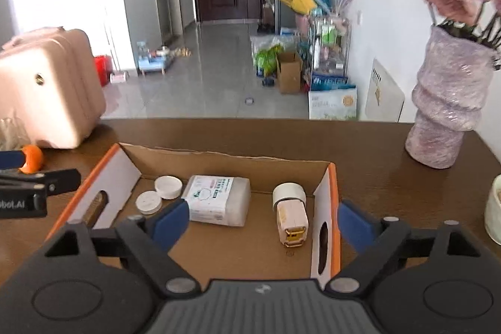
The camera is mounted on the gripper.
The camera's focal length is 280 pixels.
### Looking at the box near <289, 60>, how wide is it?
0.19 meters.

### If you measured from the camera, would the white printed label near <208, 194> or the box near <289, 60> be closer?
The white printed label.

